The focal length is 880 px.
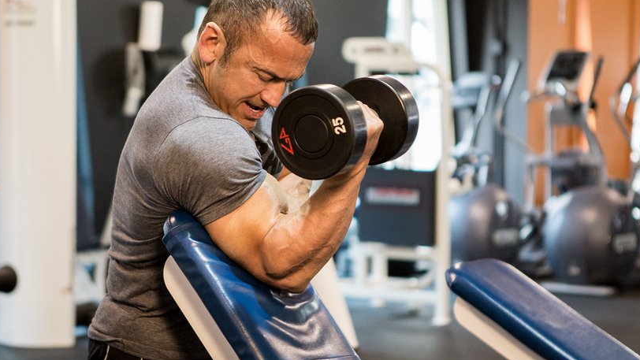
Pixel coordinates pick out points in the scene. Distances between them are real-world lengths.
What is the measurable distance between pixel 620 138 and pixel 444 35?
3.45 m

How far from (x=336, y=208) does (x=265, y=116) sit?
1.36ft

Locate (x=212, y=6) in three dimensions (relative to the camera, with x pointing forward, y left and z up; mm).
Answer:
(1409, 173, 279)

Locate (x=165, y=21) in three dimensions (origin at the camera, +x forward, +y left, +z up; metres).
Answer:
(5.40, 0.96, 0.98)

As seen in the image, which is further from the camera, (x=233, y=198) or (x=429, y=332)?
(x=429, y=332)

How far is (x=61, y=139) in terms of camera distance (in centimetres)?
395

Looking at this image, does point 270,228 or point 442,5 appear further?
point 442,5

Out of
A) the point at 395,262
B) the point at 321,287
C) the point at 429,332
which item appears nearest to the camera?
the point at 321,287

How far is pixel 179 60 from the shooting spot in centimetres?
468

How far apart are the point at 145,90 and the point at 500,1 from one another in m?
4.21

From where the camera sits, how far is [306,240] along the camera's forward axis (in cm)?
125

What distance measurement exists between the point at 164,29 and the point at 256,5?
13.7ft

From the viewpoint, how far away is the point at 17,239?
3927mm

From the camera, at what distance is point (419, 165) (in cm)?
757

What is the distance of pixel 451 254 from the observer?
6036mm

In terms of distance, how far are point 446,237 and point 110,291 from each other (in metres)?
3.42

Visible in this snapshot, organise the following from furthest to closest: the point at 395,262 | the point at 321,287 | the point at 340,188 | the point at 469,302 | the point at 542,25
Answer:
the point at 542,25, the point at 395,262, the point at 321,287, the point at 469,302, the point at 340,188

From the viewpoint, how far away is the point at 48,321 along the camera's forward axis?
3.96 meters

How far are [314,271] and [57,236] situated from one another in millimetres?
2898

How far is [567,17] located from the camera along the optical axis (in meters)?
8.97

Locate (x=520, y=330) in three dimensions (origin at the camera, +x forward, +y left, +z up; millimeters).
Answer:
(1686, -384, -288)

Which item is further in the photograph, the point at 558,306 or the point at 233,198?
the point at 558,306

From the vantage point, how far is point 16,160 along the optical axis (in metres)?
3.92
